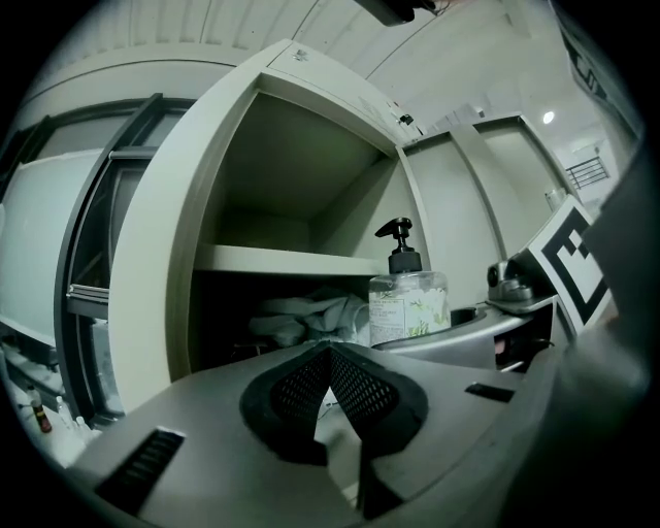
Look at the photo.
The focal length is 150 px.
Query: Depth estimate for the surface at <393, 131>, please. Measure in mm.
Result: 247
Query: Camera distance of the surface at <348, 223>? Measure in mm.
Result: 372
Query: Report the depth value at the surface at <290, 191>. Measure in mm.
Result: 380
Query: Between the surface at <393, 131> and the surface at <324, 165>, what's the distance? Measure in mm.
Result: 162
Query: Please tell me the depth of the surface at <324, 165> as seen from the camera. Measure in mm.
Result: 300
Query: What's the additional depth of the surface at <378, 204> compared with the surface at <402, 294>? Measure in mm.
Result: 186
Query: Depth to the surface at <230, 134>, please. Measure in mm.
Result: 93
